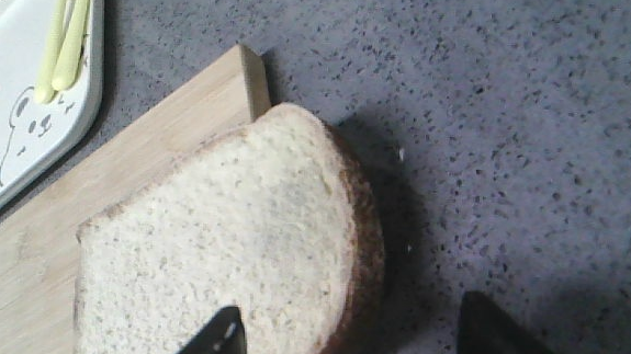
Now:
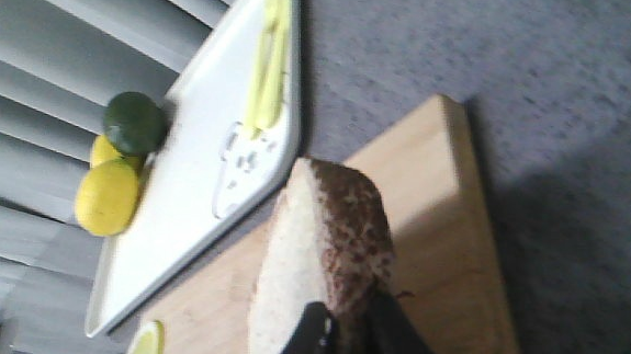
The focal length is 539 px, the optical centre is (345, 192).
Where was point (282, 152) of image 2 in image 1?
[81, 110]
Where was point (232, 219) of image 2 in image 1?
[20, 184]
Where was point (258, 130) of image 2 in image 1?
[54, 92]
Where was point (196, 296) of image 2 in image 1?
out of view
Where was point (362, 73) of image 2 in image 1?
[169, 34]
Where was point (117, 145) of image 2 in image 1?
out of view
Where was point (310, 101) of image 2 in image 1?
[114, 62]
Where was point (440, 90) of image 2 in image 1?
[242, 44]
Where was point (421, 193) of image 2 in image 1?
[221, 128]
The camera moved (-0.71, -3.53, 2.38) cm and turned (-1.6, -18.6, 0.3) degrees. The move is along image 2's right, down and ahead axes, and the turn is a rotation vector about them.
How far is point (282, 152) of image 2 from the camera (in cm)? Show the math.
Same point in image 1: (81, 110)
Lens distortion: small
Corrected for the turn = (81, 110) rotated by (1.6, 18.6, -0.3) degrees = (273, 104)
Shift in y = 104 - 152 = -48 px
Pixels from centre = 104 - 192 = -88 px
Depth = (focal length * move down - pixels from centre * move ahead) / shift = (539 * (-3.53) - (-88) * 2.38) / (-48) = (-1902.67 - (-209.44)) / (-48) = -1693.23 / (-48) = 35.3 cm
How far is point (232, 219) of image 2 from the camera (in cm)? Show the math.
Same point in image 1: (20, 184)
Lens distortion: small
Corrected for the turn = (20, 184) rotated by (1.6, 18.6, -0.3) degrees = (225, 172)
Shift in y = 172 - 219 = -47 px
Pixels from centre = 172 - 192 = -20 px
Depth = (focal length * move down - pixels from centre * move ahead) / shift = (539 * (-3.53) - (-20) * 2.38) / (-47) = (-1902.67 - (-47.6)) / (-47) = -1855.07 / (-47) = 39.5 cm
